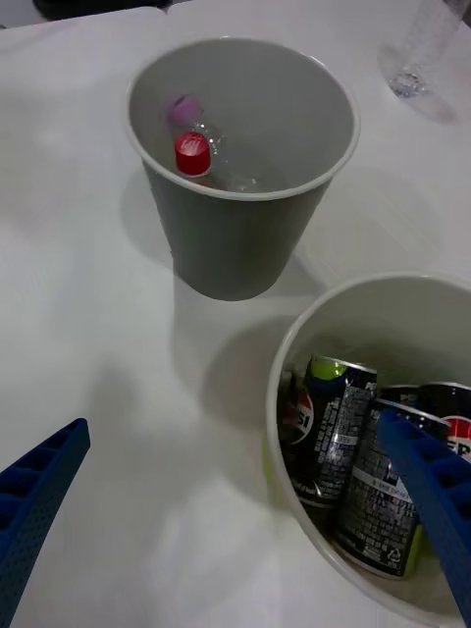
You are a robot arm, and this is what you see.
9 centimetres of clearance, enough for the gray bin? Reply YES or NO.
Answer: NO
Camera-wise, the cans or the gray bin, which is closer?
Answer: the cans
